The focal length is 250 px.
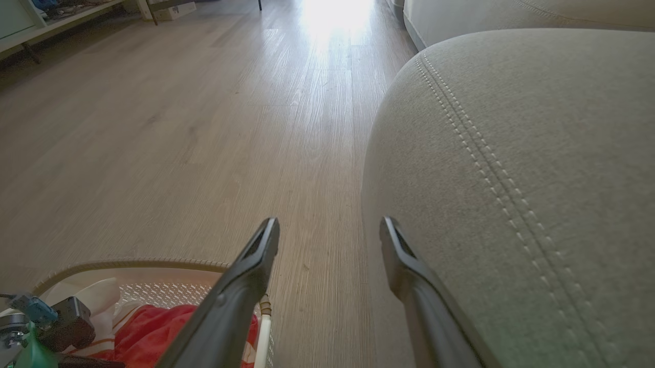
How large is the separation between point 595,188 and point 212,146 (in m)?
0.740

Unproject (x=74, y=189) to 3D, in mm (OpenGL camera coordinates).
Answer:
(-618, -15, -606)

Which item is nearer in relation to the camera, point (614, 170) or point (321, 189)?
point (614, 170)

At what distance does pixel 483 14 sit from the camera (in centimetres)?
52.8

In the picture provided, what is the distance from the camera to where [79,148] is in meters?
0.727

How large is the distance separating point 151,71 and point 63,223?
84.1cm

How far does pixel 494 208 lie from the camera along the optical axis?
12.4cm

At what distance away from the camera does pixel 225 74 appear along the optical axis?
3.418 ft

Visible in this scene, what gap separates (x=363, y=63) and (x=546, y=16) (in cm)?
74.6

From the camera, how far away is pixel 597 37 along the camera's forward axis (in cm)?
19.7

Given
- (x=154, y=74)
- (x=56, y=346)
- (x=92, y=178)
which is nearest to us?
(x=56, y=346)

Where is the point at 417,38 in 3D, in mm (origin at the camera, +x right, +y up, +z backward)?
(361, 579, -1002)

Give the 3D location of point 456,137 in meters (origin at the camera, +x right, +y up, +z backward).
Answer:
(0.084, 0.030, -0.165)

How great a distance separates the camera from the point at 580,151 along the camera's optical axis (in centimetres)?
11.8

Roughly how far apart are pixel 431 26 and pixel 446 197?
902 millimetres

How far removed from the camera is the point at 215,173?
2.039ft

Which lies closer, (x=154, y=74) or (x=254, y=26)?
(x=154, y=74)

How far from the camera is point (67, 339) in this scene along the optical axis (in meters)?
0.241

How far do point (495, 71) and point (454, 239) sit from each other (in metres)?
0.133

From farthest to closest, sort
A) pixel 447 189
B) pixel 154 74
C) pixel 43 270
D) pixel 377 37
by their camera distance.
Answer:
pixel 377 37 > pixel 154 74 > pixel 43 270 > pixel 447 189

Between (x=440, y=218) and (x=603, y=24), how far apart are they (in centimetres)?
46.2

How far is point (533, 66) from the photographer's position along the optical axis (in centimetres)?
17.5

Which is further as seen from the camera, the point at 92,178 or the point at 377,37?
the point at 377,37
